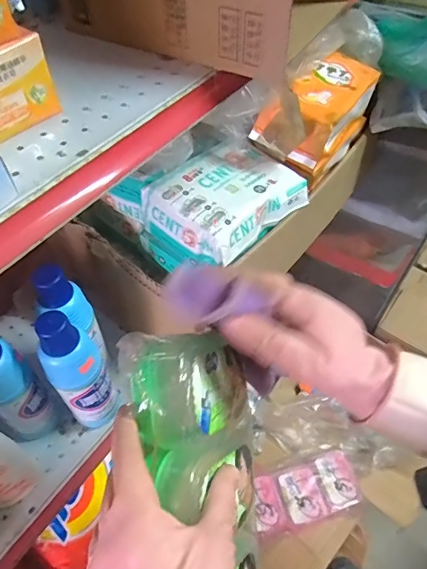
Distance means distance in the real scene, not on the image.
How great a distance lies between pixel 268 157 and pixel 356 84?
0.514 ft

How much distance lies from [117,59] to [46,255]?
359 millimetres

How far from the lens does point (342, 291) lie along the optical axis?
43.85 inches

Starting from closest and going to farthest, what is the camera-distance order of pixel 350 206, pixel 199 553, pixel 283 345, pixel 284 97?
pixel 199 553
pixel 283 345
pixel 284 97
pixel 350 206

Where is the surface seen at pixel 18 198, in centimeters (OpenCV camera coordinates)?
(-14.4, -6.3, 31.4)

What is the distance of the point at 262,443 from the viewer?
0.89 metres

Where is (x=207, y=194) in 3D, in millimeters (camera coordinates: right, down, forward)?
(-7, -112, 526)

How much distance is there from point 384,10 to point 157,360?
0.65 meters

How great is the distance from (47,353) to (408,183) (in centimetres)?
76.8

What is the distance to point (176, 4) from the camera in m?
0.41

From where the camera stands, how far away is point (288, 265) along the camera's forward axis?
1.12 meters

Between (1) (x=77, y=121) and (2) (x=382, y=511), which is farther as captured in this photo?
(2) (x=382, y=511)

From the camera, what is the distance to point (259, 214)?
53.2cm

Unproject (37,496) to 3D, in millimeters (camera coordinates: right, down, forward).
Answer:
(-247, 297, 592)

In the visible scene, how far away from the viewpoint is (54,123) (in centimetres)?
37.5

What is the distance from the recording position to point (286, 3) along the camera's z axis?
0.36 meters

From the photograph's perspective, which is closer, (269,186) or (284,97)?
(284,97)

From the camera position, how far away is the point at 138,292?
23.73 inches

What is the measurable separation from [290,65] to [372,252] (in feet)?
1.90

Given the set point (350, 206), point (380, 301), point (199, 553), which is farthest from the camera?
point (380, 301)

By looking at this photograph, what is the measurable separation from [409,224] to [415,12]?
15.40 inches

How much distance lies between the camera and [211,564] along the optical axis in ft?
0.79

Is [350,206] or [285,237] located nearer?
[350,206]
